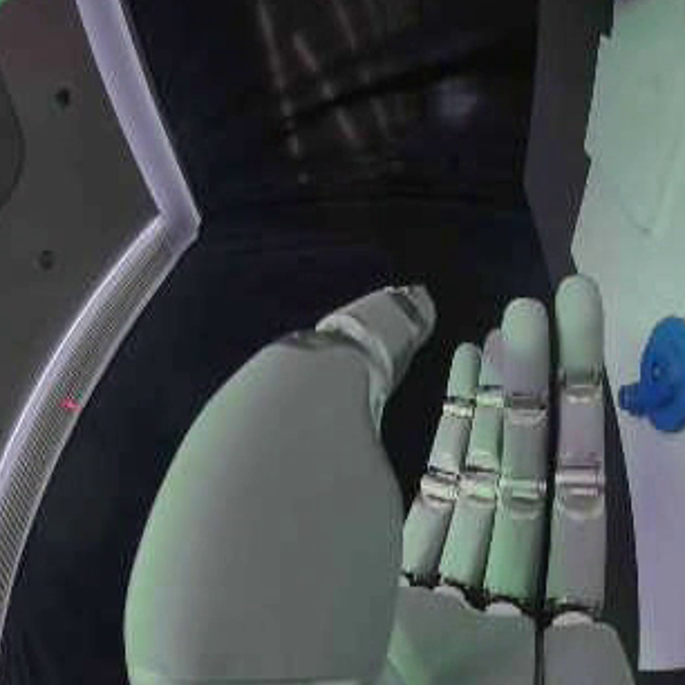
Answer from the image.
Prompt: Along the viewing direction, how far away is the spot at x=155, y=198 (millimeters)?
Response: 1404

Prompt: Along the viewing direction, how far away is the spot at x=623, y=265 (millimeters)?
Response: 189

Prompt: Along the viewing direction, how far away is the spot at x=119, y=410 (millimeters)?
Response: 942

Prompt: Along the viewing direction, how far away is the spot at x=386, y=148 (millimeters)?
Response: 1274

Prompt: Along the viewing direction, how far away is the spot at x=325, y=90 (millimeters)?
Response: 1202

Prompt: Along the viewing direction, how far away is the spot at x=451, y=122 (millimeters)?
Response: 1128

